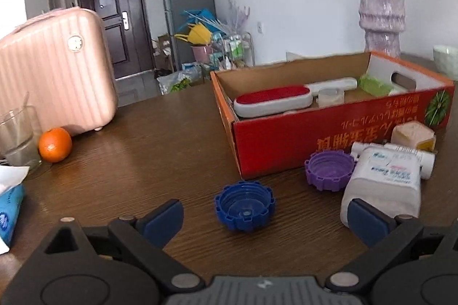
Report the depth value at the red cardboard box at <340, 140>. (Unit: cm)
Its depth is about 30.6 centimetres.
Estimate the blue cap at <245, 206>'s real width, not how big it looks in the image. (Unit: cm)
Looks like 5.3 centimetres.
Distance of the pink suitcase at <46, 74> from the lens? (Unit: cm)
About 35.8 centimetres from the camera.
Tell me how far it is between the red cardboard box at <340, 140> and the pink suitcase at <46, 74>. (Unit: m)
About 0.495 metres, straight-line.
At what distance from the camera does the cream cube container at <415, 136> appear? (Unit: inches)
Depth: 11.3 inches.
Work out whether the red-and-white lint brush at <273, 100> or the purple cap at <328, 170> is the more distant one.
I think the red-and-white lint brush.
